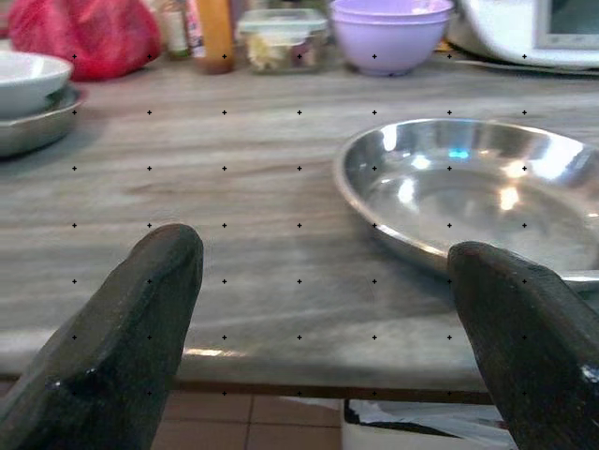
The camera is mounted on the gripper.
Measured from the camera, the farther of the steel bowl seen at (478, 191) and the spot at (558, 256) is the steel bowl seen at (478, 191).
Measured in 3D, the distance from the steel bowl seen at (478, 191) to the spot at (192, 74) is 39.1 cm.
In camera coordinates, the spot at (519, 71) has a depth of 48.1 cm.
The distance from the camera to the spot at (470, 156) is 24.2 cm.
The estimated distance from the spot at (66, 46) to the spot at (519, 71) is 56.1 cm.
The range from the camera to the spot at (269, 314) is 15.9 cm.
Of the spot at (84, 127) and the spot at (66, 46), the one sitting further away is the spot at (66, 46).
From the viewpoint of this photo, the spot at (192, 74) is 47.7 cm away.
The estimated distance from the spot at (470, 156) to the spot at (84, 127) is 32.3 cm.
